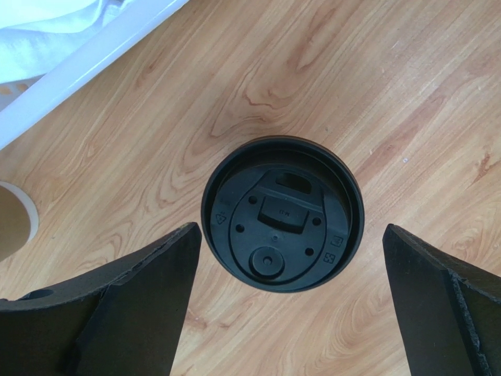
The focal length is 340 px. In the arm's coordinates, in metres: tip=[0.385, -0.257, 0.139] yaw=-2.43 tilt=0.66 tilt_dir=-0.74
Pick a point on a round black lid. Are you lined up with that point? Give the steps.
Round black lid: at (282, 214)
Going straight down, the gripper lands at: (296, 218)
Gap right in the picture ~ -0.007 m
Gap up in the picture ~ 0.002 m
Picture right, in the arm's axes = (cos(yaw), sin(yaw)) = (cos(-2.43), sin(-2.43)) = (-0.757, -0.653)
Picture up, in the arm's axes = (-sin(yaw), cos(yaw)) = (0.653, -0.757)
Move = gap right * picture right + gap up * picture up = -0.007 * (-0.757, -0.653) + 0.002 * (0.653, -0.757) = (0.007, 0.003) m
Goal = tip + move = (0.385, -0.257) + (0.007, 0.003) = (0.392, -0.254) m
Distance to move = sqrt(0.007**2 + 0.003**2) = 0.008 m
Lined up (within 0.02 m)? 0.008 < 0.02, so yes
